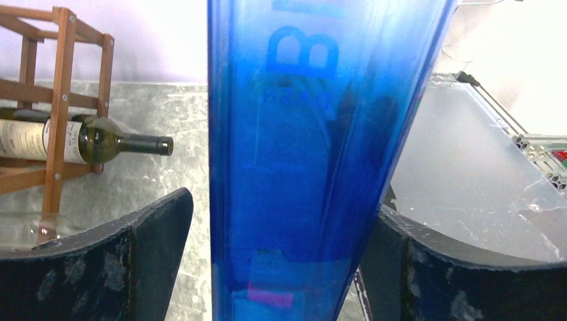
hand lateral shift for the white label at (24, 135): 348 mm left.
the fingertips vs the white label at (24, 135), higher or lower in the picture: Lower.
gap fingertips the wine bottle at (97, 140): 374 mm.
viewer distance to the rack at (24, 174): 334 mm.
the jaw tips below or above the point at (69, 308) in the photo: Above.
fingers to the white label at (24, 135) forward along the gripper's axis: 190 mm.
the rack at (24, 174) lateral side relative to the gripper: Left.
